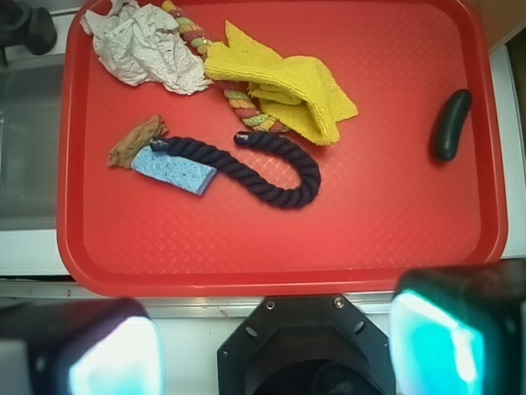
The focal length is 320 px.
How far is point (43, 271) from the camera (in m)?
0.292
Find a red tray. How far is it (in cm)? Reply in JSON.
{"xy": [401, 42], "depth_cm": 31.4}
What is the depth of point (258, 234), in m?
0.296
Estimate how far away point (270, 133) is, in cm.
29.4
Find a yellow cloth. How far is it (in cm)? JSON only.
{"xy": [297, 91], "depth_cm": 24.2}
